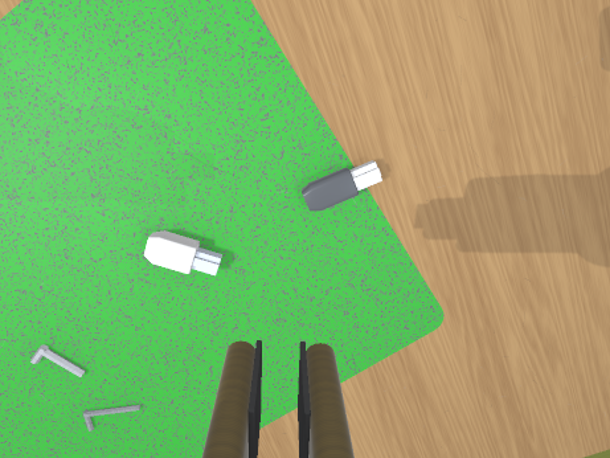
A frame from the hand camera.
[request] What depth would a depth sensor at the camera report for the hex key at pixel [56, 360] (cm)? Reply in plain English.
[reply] The hex key at pixel [56, 360] has a depth from the camera of 24.3 cm.
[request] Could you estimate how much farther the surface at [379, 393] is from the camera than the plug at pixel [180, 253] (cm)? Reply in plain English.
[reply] The additional distance from the camera to the surface at [379, 393], beyond the plug at pixel [180, 253], is 6.0 cm.
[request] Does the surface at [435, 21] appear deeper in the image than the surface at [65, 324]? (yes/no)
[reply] no
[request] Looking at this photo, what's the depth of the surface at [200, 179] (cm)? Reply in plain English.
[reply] The surface at [200, 179] has a depth from the camera of 21.9 cm.
